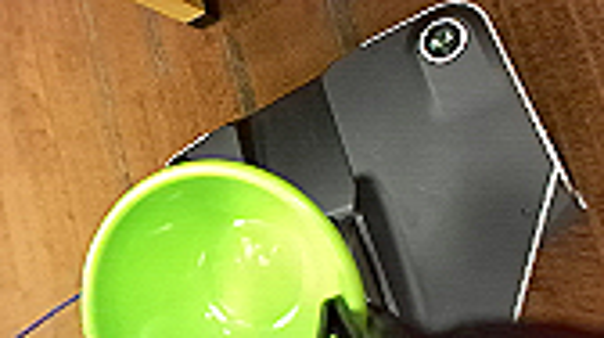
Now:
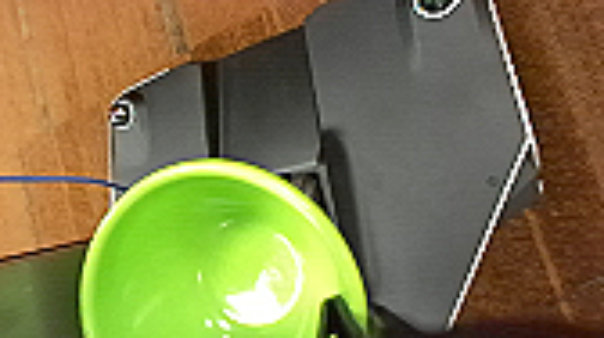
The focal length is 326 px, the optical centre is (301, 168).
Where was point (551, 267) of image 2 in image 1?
out of view
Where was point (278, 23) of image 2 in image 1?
hidden
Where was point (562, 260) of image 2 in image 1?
out of view
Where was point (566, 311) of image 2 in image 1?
out of view
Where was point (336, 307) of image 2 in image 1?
on the gripper
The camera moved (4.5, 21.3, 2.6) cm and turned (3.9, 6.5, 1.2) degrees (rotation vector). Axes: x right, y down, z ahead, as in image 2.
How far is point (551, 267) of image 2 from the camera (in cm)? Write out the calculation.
In image 1: out of view, so can't triangulate
Depth by eye ≈ 57.3 cm
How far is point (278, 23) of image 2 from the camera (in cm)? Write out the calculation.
In image 1: hidden, so can't triangulate
Depth by eye ≈ 78.3 cm
